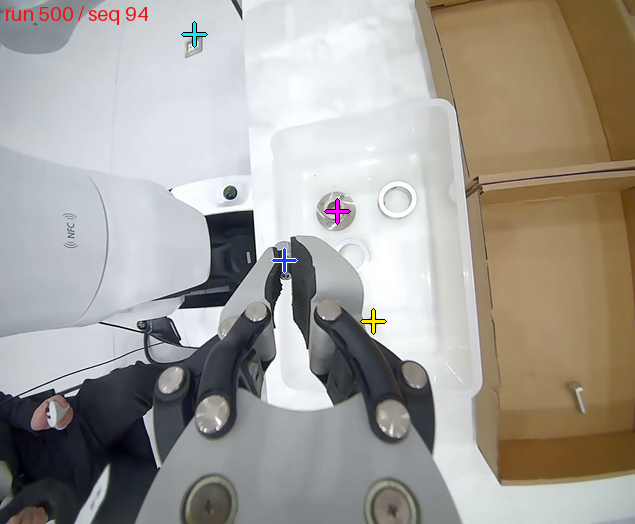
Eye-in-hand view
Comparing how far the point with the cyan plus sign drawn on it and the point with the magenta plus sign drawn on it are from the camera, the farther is the point with the cyan plus sign drawn on it.
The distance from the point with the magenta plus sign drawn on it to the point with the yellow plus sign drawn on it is 0.162 m.
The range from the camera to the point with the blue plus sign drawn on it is 0.126 m.
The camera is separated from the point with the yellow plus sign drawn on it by 0.327 m.
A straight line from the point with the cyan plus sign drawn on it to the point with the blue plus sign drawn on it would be 1.782 m long.
